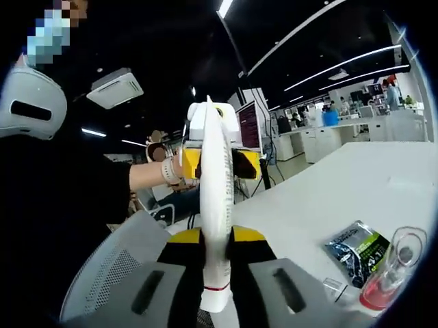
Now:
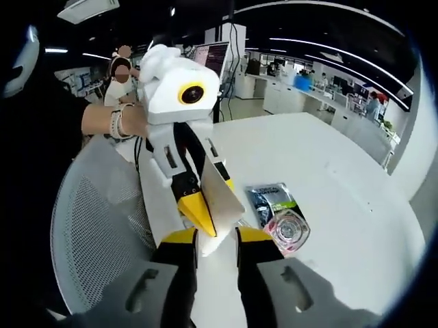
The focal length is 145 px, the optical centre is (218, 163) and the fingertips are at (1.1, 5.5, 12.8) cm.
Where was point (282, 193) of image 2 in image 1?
[361, 232]
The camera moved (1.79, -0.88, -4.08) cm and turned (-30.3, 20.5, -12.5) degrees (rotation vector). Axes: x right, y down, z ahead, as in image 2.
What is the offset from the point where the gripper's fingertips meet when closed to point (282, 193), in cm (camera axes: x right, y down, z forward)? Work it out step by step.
Match in image 1: (361, 232)
Lens distortion: too large to triangulate
Depth ≈ 33.7 cm
Right of the camera ≈ 16.4 cm
Down from the camera ≈ 7.7 cm
From the fingertips = (right, down, depth) − fingertips = (16.4, 7.7, 33.7) − (1.1, 5.5, 12.8) = (15.3, 2.2, 20.9) cm
Would the fingertips close on that exact spot? no
